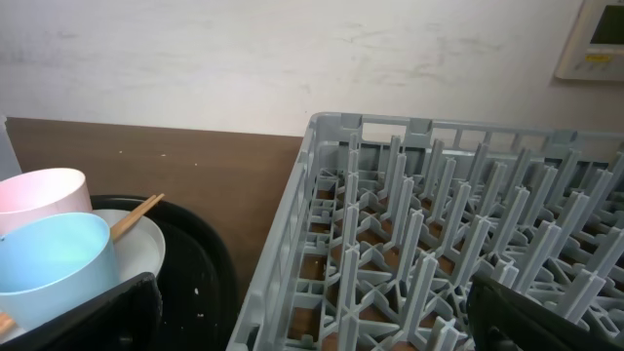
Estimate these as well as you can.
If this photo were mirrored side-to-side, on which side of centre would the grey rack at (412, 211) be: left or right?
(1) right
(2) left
2
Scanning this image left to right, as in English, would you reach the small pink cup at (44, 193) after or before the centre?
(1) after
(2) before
2
